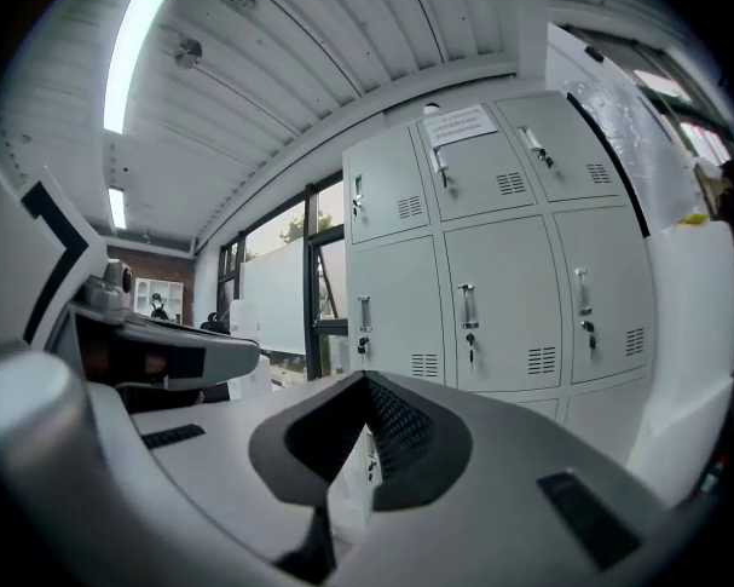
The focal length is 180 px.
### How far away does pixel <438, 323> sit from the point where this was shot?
Its depth is about 17.9 inches.

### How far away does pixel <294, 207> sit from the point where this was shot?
Its depth is about 80.9 inches.

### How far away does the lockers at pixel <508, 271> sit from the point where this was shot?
Its depth is about 14.7 inches.

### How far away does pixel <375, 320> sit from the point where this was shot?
Its depth is about 21.4 inches.

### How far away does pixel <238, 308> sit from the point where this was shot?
Its depth is about 51.2 inches.

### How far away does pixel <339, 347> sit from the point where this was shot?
Its depth is about 68.9 inches.

